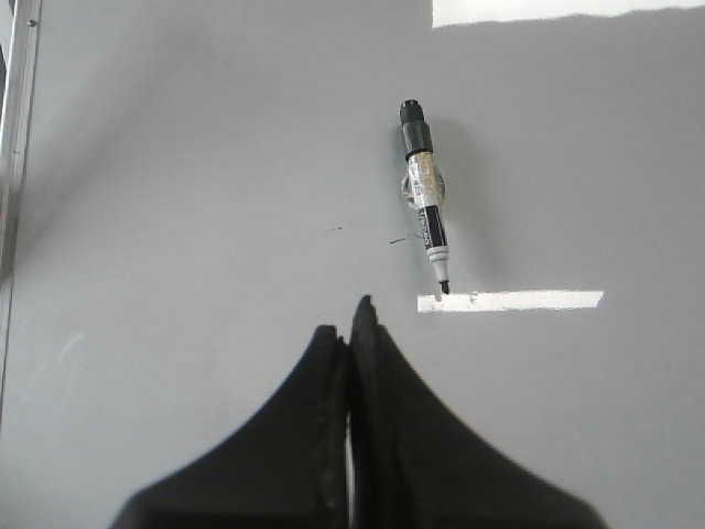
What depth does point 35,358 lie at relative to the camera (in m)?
0.375

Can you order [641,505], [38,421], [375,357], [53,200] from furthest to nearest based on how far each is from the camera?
[53,200] → [38,421] → [641,505] → [375,357]

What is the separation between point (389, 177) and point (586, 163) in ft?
0.455

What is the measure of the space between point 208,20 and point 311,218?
7.00 inches

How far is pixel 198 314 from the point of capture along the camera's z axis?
1.232ft

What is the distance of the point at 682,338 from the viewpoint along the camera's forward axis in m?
0.354

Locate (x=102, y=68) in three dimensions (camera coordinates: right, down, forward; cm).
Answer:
(-19.1, -13.1, 41.6)

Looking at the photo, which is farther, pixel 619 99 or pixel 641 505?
pixel 619 99

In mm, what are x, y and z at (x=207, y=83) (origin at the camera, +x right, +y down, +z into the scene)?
(-110, -119, 411)

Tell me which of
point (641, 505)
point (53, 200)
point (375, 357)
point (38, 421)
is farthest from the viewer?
point (53, 200)

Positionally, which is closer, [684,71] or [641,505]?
[641,505]

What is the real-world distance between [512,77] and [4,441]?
43.5cm

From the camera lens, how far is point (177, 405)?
36.4cm

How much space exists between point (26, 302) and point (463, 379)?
1.006 ft

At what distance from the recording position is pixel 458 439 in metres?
0.077

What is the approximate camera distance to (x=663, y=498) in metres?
0.335

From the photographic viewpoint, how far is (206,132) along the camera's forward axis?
0.403 meters

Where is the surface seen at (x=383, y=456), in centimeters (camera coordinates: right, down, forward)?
(0.4, 3.1, 7.7)

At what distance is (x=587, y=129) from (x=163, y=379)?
0.343m

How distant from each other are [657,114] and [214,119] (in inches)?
12.60

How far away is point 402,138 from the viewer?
0.379m

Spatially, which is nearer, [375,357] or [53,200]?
[375,357]

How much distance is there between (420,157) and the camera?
0.366 meters
